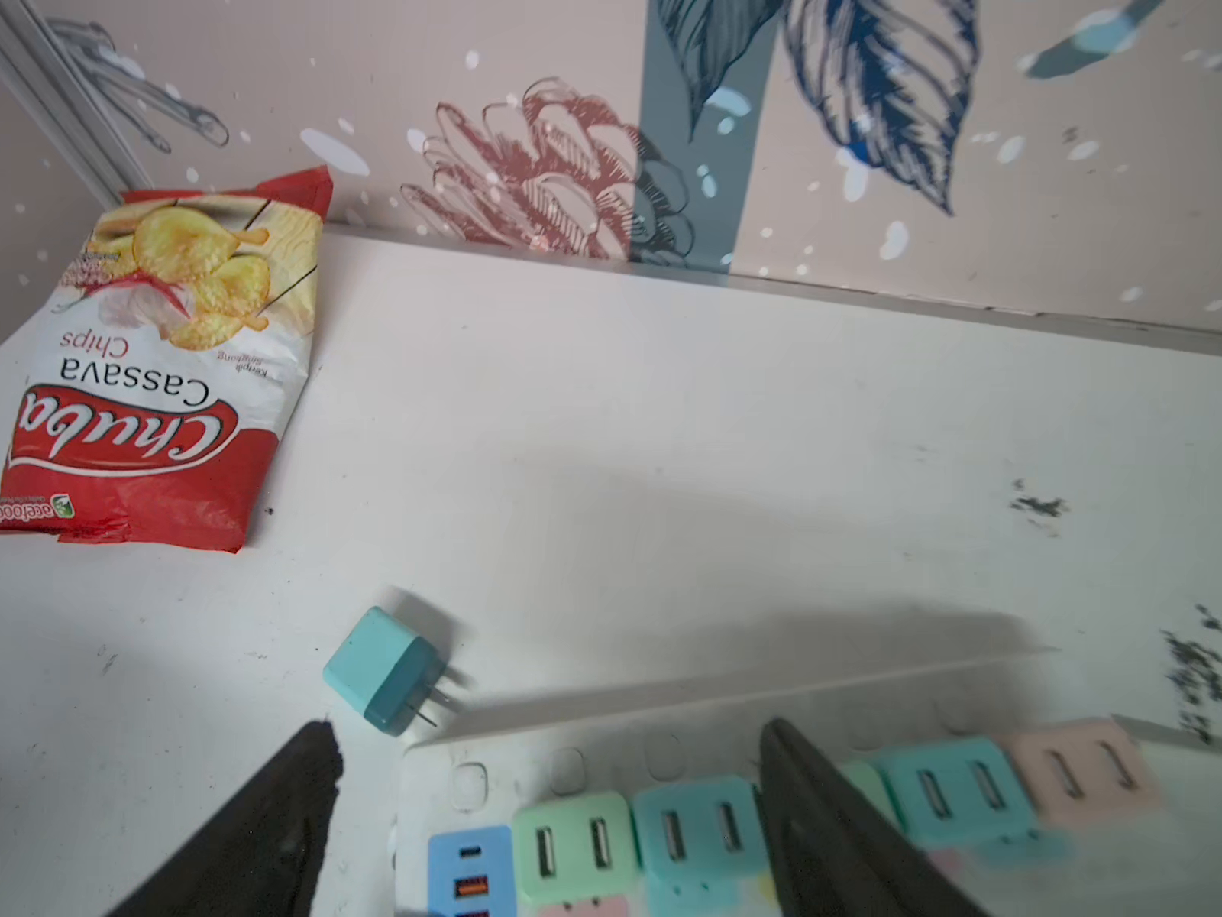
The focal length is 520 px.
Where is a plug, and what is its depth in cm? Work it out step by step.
Position in the image: (383, 671)
Opposite edges: (344, 642), (423, 700)
Apparent size = sqrt((423 - 344)^2 + (700 - 642)^2) = 98 px
True size: about 4.8 cm
Distance from the camera = focal length * true size / apparent size = 520 * 4.8 / 98 = 25.5 cm
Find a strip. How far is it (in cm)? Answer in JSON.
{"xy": [696, 826], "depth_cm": 16.6}
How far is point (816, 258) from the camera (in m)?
0.417
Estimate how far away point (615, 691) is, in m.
0.259
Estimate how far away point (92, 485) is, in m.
0.309
